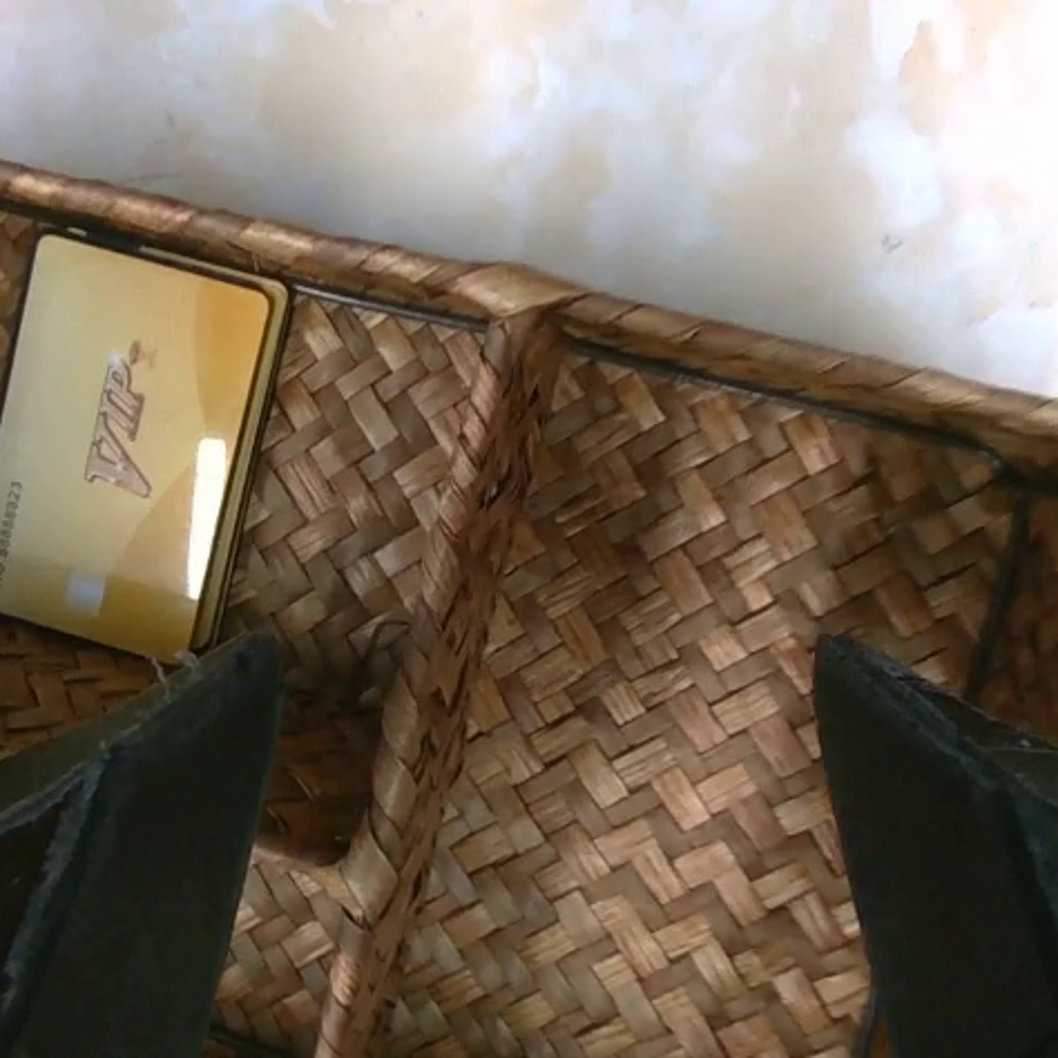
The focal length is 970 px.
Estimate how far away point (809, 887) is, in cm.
22.0
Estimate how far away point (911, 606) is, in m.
0.213
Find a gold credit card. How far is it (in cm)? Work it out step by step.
Location: (150, 329)
Endpoints: (2, 423), (248, 475)
Span in the image = sqrt((248 - 2)**2 + (475 - 423)**2) = 251 px
Physical span ~ 5.9 cm
Depth = focal length * physical span / span in the image = 970 * 5.9 / 251 = 22.8 cm
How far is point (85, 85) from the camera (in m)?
0.224
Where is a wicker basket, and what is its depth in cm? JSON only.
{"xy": [630, 489], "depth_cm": 21.7}
